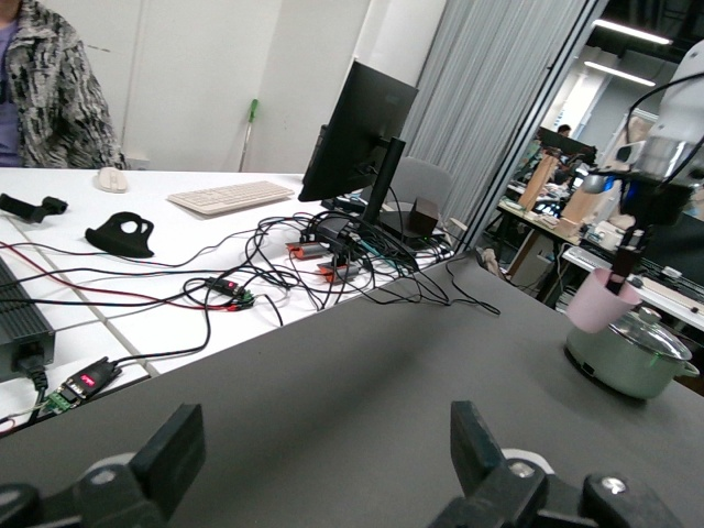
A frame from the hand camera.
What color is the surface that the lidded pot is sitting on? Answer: Grey
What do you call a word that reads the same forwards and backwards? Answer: A palindrome
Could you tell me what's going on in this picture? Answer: A dark gripper's jaws reach over a grey surface in a workspace, with a robot arm holding a pink cup near a lidded pot on the right and a white desk of tangled cables, a keyboard and a monitor behind.
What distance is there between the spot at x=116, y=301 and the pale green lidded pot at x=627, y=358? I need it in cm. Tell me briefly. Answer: Best guess: 107cm.
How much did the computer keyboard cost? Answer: I can't tell its price from the photo.
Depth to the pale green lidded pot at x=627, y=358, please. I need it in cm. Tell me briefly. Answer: 98cm.
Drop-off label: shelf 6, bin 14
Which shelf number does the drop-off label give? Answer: Shelf 6
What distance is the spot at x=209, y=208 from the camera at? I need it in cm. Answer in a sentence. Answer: I'd estimate 107cm.
